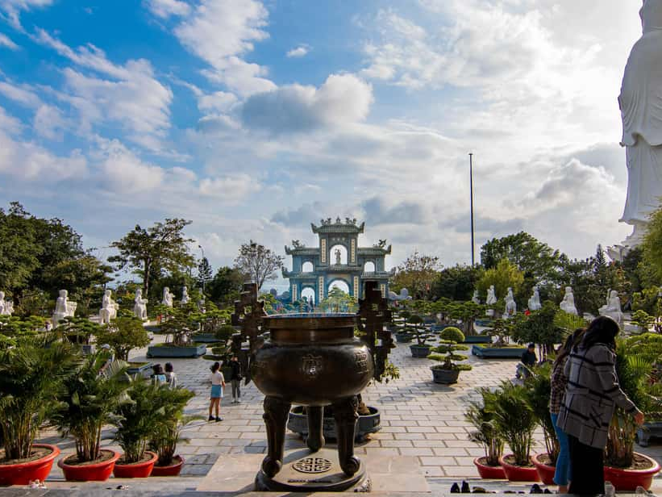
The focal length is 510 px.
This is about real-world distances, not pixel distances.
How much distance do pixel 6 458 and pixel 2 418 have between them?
404mm

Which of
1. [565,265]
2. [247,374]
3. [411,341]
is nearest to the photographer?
[247,374]

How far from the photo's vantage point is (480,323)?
2748cm

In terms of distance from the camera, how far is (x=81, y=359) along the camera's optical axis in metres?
5.39

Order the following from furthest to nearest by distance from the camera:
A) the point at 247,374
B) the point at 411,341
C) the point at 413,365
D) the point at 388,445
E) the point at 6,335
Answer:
the point at 411,341, the point at 413,365, the point at 6,335, the point at 388,445, the point at 247,374

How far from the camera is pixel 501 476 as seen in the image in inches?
211

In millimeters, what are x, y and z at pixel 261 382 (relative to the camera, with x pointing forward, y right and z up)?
(3545, -485, -930)

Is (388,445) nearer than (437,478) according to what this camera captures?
No

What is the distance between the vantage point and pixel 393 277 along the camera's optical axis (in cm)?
4556

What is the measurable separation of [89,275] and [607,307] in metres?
27.0

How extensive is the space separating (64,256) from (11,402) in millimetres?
30283

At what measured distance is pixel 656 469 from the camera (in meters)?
4.54

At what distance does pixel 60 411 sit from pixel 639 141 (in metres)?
33.4

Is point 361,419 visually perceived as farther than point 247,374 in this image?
Yes

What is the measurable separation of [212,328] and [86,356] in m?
16.6

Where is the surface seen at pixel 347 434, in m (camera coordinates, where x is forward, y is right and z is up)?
(3.61, 0.11, -1.32)

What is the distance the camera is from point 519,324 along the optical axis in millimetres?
14340

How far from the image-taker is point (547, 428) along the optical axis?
4.90m

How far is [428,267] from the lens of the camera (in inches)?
1704

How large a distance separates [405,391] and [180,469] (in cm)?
617

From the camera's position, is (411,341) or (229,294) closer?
(411,341)

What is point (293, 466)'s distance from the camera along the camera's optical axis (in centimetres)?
382

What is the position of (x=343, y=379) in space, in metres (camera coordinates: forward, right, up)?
(3.46, 0.09, -0.89)
